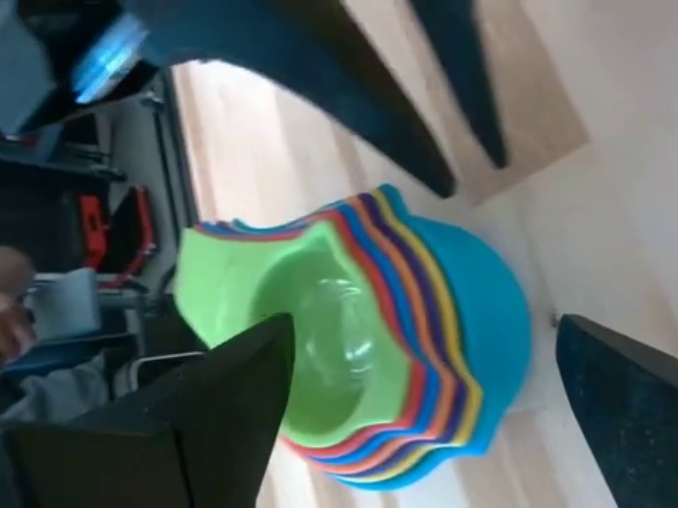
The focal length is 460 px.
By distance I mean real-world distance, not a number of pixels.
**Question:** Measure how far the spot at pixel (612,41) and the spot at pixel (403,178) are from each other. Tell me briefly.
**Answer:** My estimate is 0.088 metres.

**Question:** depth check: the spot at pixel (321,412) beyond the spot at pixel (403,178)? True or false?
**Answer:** False

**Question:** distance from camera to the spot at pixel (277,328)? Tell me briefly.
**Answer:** 0.096 metres, roughly.

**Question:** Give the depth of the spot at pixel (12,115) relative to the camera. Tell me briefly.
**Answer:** It's roughly 0.119 metres from the lens.

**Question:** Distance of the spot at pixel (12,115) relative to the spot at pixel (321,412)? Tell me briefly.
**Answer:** Just about 0.107 metres.

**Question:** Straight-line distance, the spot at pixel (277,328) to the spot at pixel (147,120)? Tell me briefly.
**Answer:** It's about 2.609 metres.

